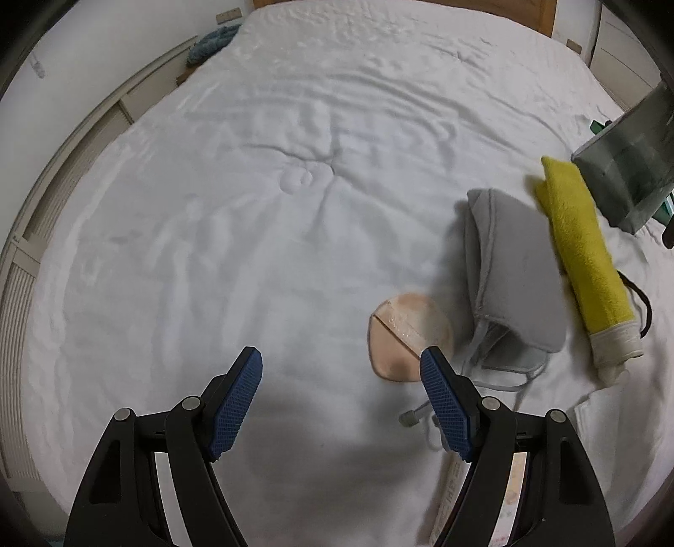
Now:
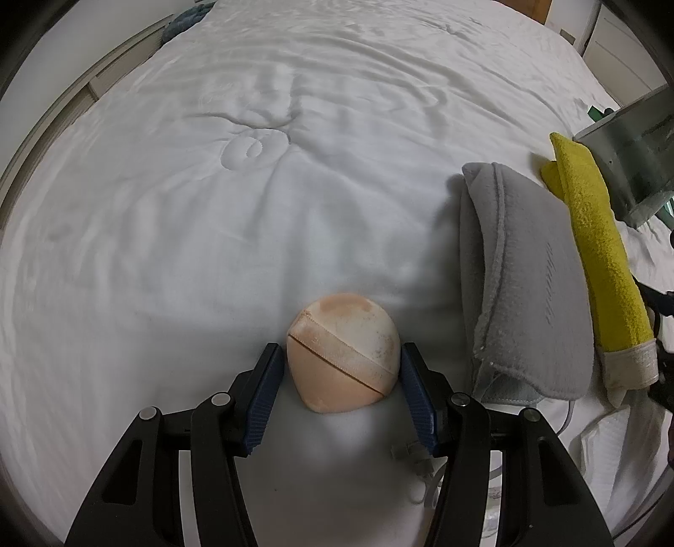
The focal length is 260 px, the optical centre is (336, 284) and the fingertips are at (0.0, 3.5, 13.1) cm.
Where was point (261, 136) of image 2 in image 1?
[310, 167]
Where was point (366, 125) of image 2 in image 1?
[392, 160]
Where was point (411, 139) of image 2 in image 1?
[427, 171]
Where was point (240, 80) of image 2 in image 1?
[285, 116]
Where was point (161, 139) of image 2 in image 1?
[223, 165]
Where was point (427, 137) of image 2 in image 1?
[440, 168]
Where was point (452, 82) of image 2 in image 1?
[461, 114]
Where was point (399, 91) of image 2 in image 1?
[417, 127]
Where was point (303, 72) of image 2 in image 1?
[337, 110]
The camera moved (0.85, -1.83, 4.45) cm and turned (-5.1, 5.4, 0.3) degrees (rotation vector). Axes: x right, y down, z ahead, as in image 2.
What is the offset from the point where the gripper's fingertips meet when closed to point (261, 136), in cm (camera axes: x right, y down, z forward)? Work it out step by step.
Match in image 1: (310, 167)
Lens distortion: too large to triangulate
Depth by eye: about 13.8 cm
Right of the camera: about -4.7 cm
Down from the camera: about -9.3 cm
Offset = (right, down, depth) - fingertips = (-4.7, -9.3, 13.8) - (0.0, 3.5, 13.1) = (-4.7, -12.8, 0.7) cm
Would closing now pinch that exact spot? no
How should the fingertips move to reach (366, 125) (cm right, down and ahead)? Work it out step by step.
Match in image 1: (392, 160)
Lens distortion: too large to triangulate
Depth by eye: about 14.2 cm
Right of the camera: about 1.9 cm
Down from the camera: about -10.2 cm
Offset = (right, down, depth) - fingertips = (1.9, -10.2, 14.2) - (0.0, 3.5, 13.1) = (1.9, -13.7, 1.1) cm
Would closing now pinch that exact spot? no
